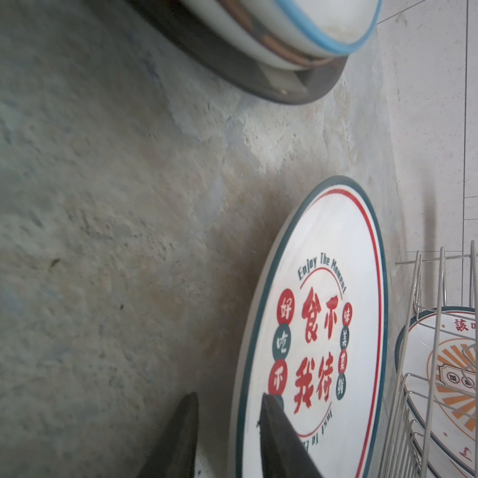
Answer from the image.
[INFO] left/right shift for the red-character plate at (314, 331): 53 millimeters right.
